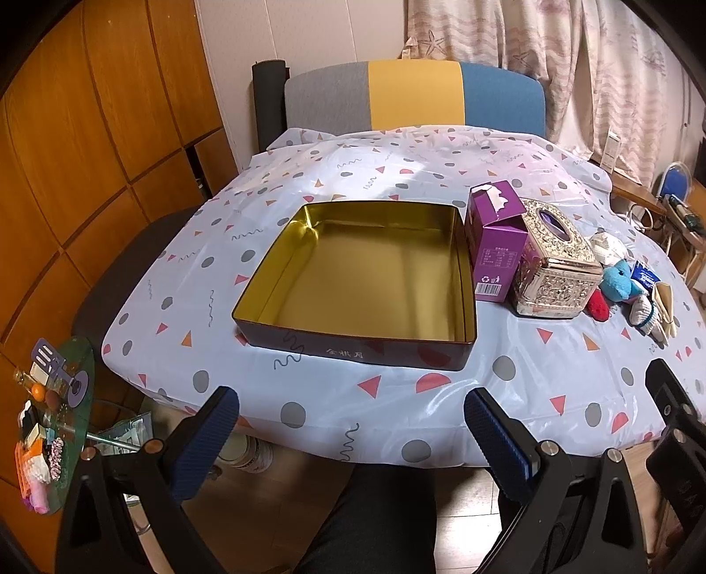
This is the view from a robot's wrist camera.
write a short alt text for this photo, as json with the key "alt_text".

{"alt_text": "an open gold-lined tray on a patterned covering, next to a purple box and an ornate gold box, with black robot grippers in the foreground"}

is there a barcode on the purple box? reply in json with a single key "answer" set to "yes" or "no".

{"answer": "yes"}

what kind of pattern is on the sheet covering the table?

it has scattered dots, triangles, half circles and squiggly lines on a pale background.

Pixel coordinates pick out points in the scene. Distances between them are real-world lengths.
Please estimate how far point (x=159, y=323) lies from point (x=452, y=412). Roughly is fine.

48 centimetres

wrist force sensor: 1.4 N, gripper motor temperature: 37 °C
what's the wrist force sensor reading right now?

the wrist force sensor reads 1.4 N.

